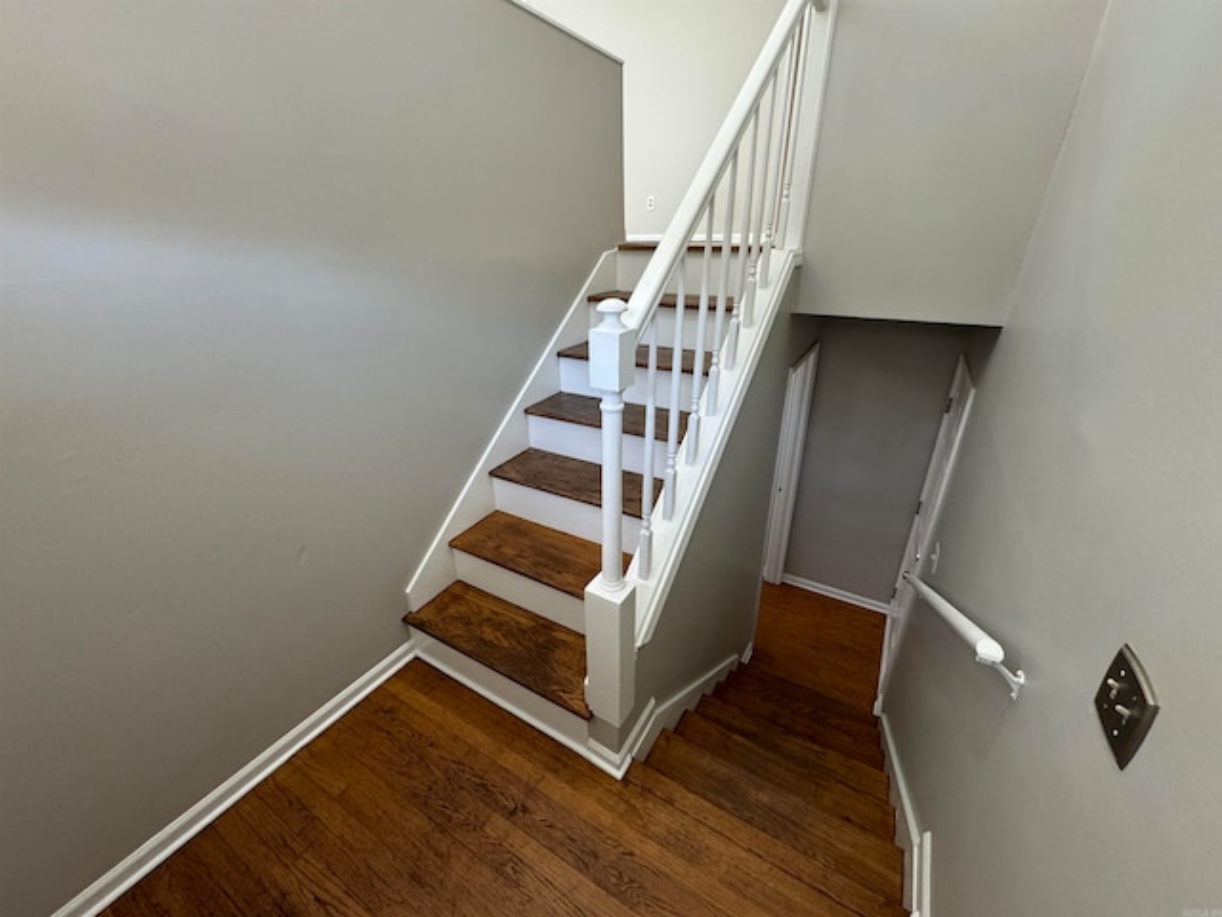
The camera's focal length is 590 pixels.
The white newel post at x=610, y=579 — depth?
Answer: 1.7 m
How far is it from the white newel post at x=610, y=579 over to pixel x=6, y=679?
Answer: 1.5 m
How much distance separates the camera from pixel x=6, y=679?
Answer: 1.4 m
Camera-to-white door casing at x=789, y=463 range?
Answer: 4.2 m
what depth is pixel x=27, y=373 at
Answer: 1.3 m
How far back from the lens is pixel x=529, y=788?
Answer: 1.9 m
